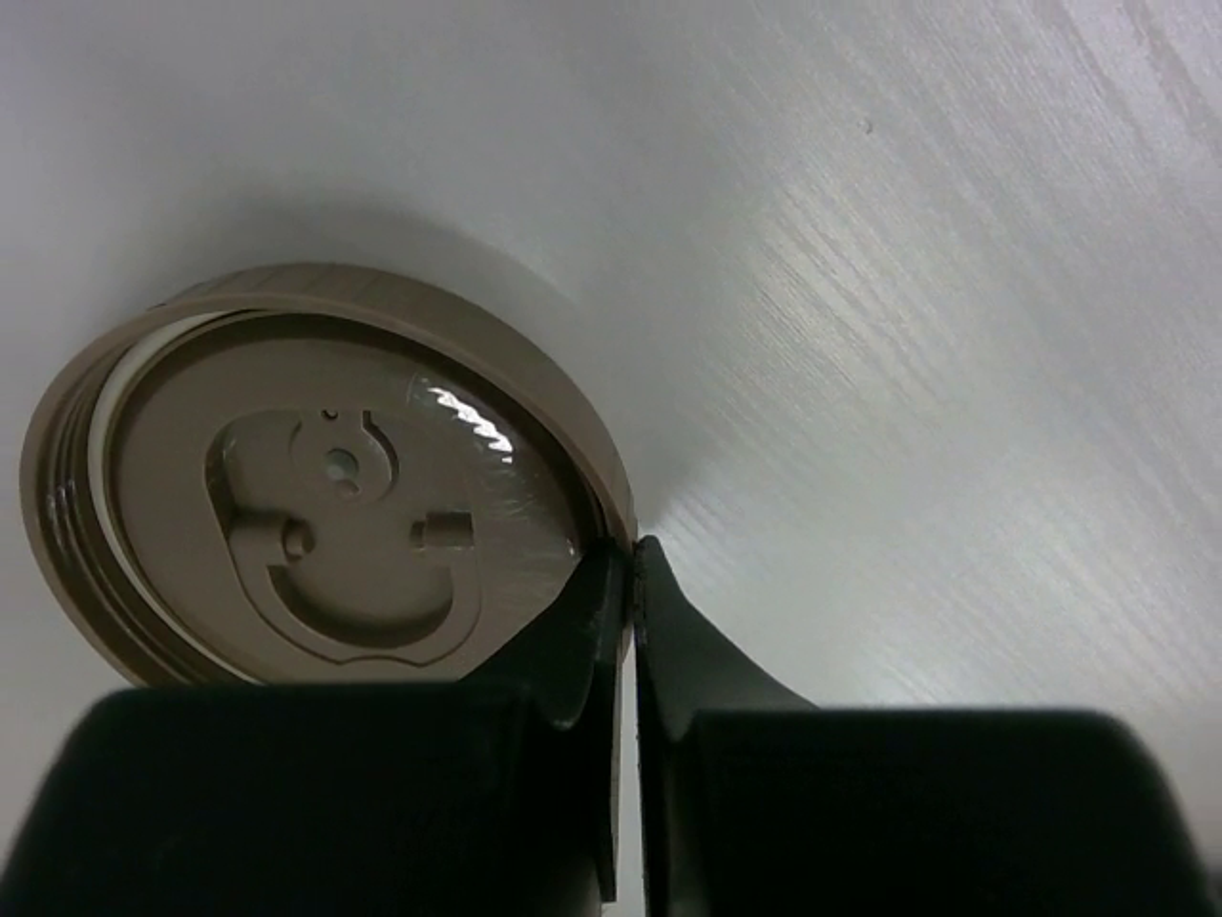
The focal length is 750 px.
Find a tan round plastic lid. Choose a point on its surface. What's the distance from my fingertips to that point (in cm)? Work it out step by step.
Where the fingertips would meet: at (625, 556), depth ~ 14.9 cm
Tan round plastic lid: at (316, 472), depth ~ 13.9 cm
Forward = object depth - fingertip depth = 13.9 - 14.9 = -1.0 cm
Right of the fingertips ~ -5.8 cm
Down from the fingertips ~ -1.7 cm
Distance = sqrt(forward**2 + right**2 + down**2) = sqrt((-1.0)**2 + (-5.8)**2 + (-1.7)**2) = 6.1 cm
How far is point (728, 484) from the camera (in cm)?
14.7
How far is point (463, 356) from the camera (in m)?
0.119
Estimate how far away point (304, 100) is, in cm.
11.5
